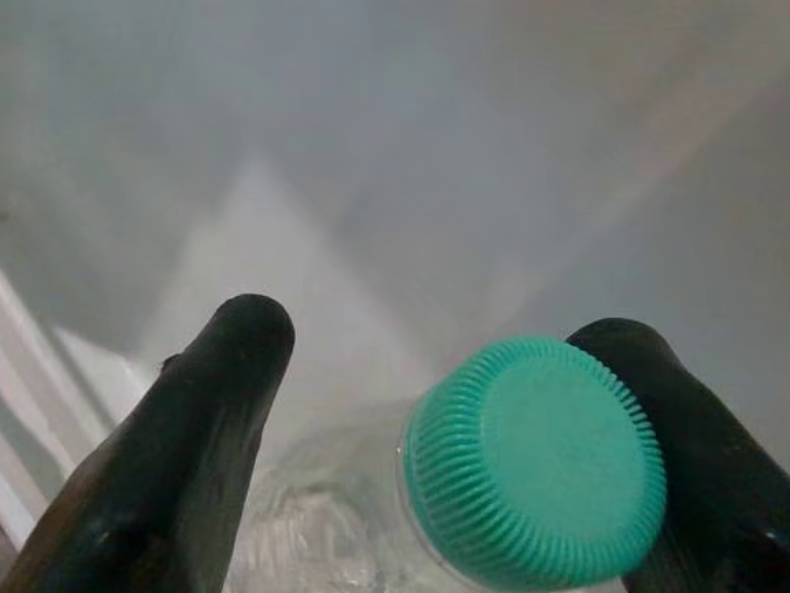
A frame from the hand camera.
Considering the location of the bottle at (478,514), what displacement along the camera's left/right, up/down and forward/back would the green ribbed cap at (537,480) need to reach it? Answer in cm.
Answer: left 0.7 centimeters, down 0.4 centimeters and back 0.1 centimeters
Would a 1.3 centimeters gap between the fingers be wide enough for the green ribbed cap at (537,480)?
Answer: no
